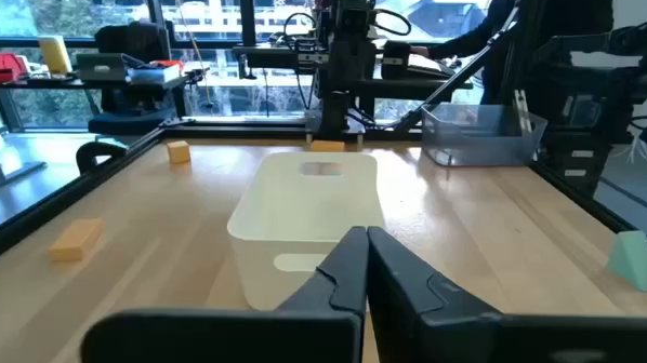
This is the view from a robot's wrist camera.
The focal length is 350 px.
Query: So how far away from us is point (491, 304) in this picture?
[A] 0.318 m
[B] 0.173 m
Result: A
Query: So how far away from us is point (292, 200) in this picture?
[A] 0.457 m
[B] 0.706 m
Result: A
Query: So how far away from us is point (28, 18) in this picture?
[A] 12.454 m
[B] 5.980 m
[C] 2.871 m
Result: C
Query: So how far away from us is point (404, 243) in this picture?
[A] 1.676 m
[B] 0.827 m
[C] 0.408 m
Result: C
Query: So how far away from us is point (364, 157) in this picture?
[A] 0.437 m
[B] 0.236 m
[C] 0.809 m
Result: A
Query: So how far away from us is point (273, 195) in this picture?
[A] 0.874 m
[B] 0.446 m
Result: B
